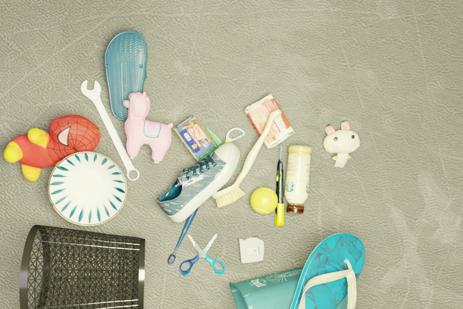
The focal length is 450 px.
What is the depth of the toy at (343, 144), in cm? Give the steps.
Edge pixels: (342, 121), (342, 167)
True span parallel to the image plane: about 11.1 cm
Span in pixels = 167 - 121 = 46 px
Distance from the camera = focal length * true span / span in pixels = 450 * 11.1 / 46 = 108.6 cm
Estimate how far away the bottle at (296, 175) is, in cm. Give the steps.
Edge pixels: (300, 145), (295, 213)
True span parallel to the image plane: about 16.4 cm
Span in pixels = sqrt((300 - 295)^2 + (213 - 145)^2) = 68 px
Distance from the camera = focal length * true span / span in pixels = 450 * 16.4 / 68 = 108.5 cm
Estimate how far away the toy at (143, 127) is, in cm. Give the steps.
Edge pixels: (133, 92), (133, 159)
True span parallel to the image plane: about 15.7 cm
Span in pixels = 159 - 92 = 67 px
Distance from the camera = focal length * true span / span in pixels = 450 * 15.7 / 67 = 105.4 cm
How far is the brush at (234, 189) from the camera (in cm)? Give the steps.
Edge pixels: (281, 111), (216, 204)
True span parallel to the image plane: about 26.7 cm
Span in pixels = sqrt((281 - 216)^2 + (204 - 111)^2) = 113 px
Distance from the camera = focal length * true span / span in pixels = 450 * 26.7 / 113 = 106.3 cm
